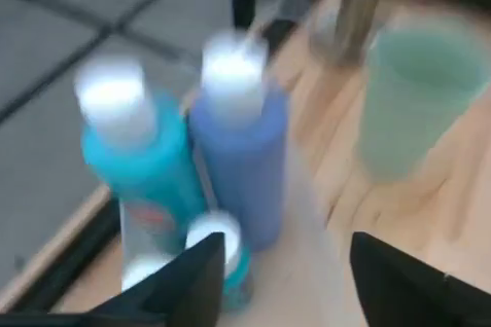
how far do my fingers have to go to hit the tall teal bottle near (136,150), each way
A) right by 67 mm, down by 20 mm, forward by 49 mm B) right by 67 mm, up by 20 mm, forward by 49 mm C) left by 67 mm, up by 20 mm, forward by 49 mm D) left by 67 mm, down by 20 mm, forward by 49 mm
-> C) left by 67 mm, up by 20 mm, forward by 49 mm
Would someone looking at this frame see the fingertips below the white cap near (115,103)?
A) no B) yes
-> B) yes
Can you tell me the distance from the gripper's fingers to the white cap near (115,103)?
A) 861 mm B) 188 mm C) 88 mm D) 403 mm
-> C) 88 mm
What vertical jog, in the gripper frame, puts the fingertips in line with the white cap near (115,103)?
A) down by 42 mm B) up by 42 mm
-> B) up by 42 mm
